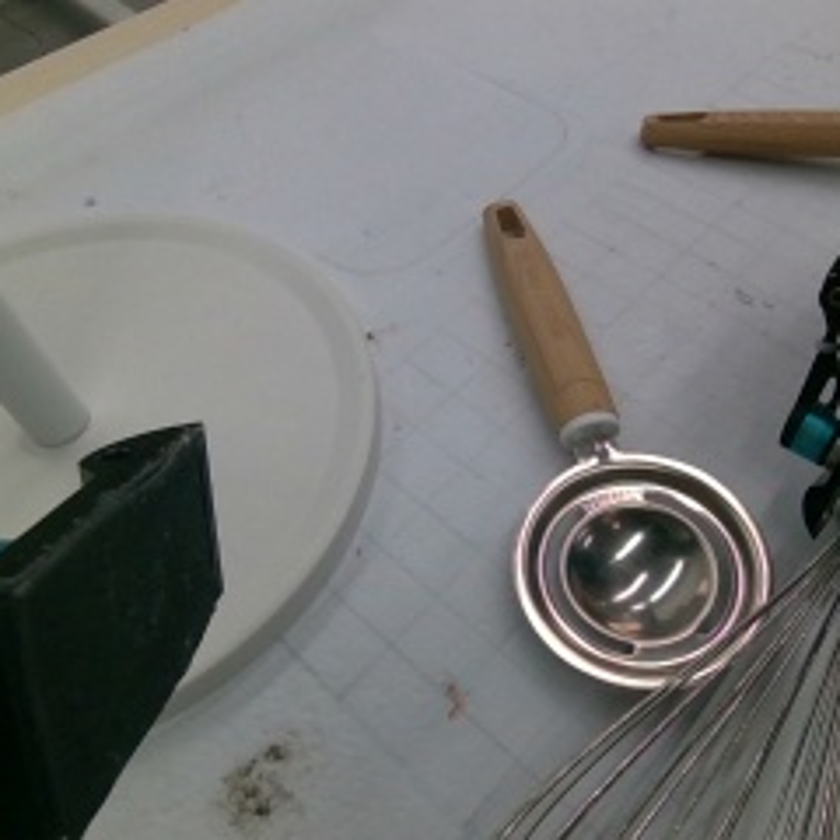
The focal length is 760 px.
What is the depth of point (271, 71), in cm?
39.6
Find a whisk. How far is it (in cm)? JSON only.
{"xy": [747, 726], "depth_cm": 20.6}
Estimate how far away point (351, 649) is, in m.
0.22
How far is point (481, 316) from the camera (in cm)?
29.4
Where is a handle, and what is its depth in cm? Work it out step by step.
Location: (572, 390)
Endpoints: (515, 336), (574, 313)
Apparent span = √((574 - 515)² + (336 - 313)²) = 63 px
Physical span ≈ 2.2 cm
Distance from the camera = focal length × physical span / apparent span = 760 × 2.2 / 63 = 26.5 cm
